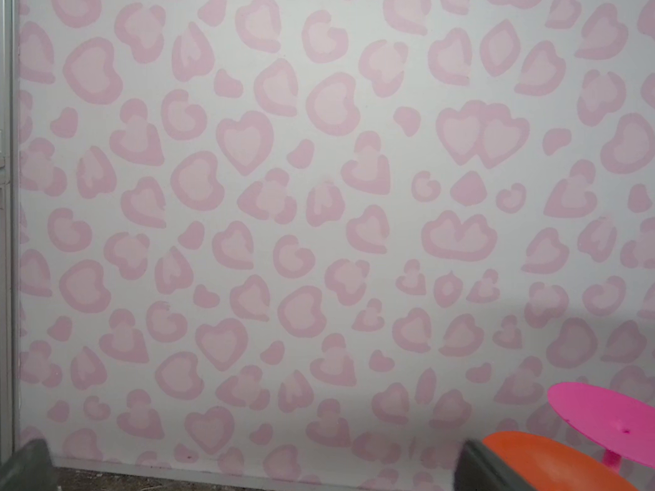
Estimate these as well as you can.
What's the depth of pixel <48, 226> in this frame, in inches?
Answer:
Depth: 19.4 inches.
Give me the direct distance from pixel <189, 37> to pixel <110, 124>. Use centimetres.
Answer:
I get 14.1 centimetres.
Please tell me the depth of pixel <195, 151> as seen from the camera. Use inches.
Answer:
Roughly 20.1 inches from the viewpoint.
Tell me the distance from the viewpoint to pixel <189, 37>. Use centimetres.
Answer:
Its depth is about 47.7 centimetres.
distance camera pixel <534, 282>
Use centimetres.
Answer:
Depth: 64.9 centimetres.
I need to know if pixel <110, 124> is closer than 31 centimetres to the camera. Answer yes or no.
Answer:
No.
